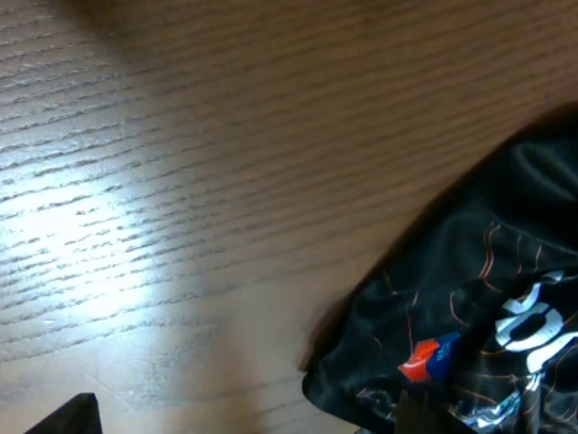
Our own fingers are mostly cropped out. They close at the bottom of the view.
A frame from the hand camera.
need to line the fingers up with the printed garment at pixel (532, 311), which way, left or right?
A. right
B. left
A. right
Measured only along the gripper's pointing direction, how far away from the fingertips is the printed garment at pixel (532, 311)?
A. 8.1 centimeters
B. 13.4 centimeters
B. 13.4 centimeters
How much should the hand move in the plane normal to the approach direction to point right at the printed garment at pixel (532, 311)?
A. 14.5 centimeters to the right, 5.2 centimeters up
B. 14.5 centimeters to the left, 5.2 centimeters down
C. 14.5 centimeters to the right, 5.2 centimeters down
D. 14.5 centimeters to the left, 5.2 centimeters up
C. 14.5 centimeters to the right, 5.2 centimeters down
